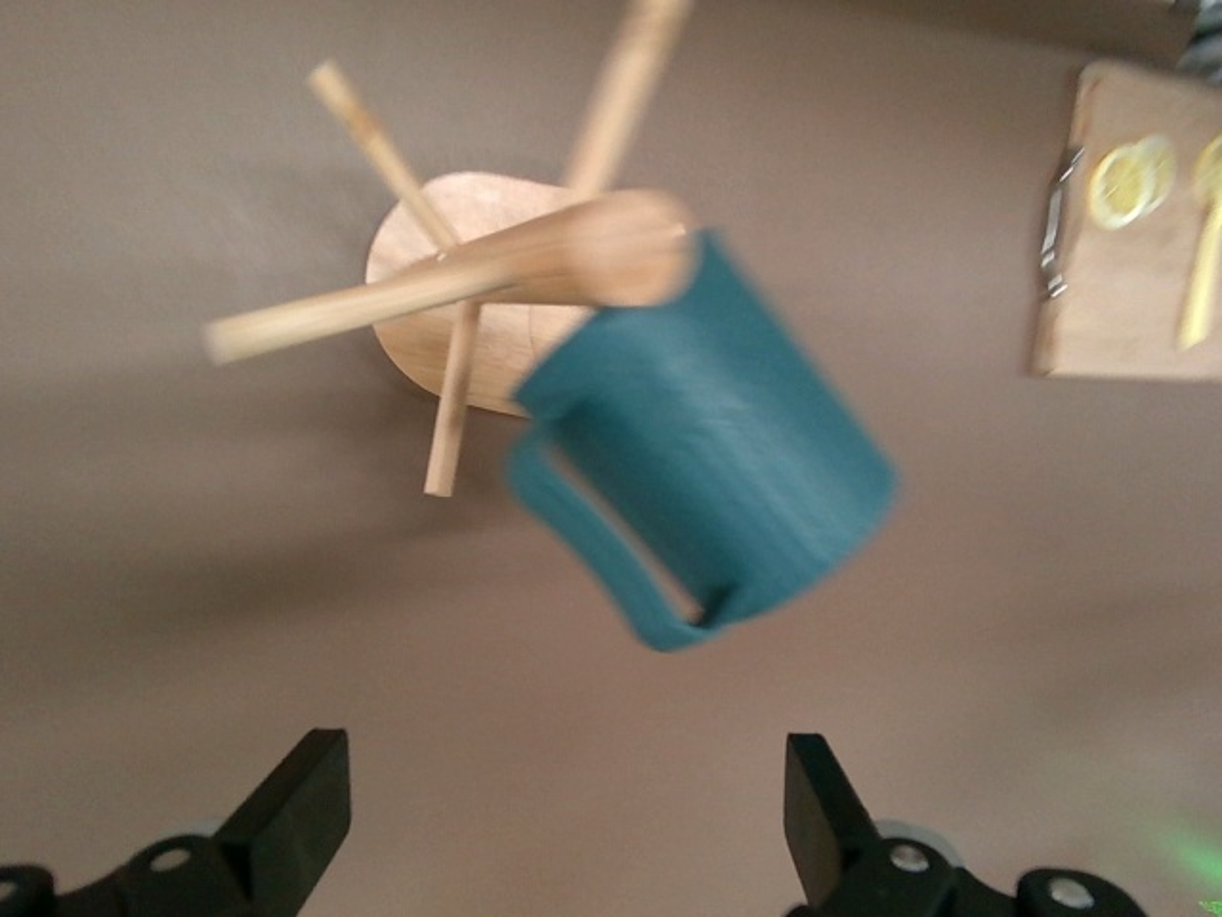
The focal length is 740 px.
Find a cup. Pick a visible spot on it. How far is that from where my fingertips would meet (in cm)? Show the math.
Where the fingertips would meet: pixel (570, 746), depth: about 16.4 cm
Cup: pixel (690, 453), depth: about 19.3 cm
Forward = object depth - fingertip depth = 19.3 - 16.4 = 2.9 cm
Right of the fingertips: about 2.9 cm
Down from the fingertips: about -6.6 cm
Straight-line distance = sqrt(forward^2 + right^2 + down^2) = sqrt(2.9^2 + 2.9^2 + (-6.6)^2) = 7.8 cm
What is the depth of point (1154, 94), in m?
0.579
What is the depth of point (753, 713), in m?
0.573
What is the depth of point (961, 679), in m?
0.659
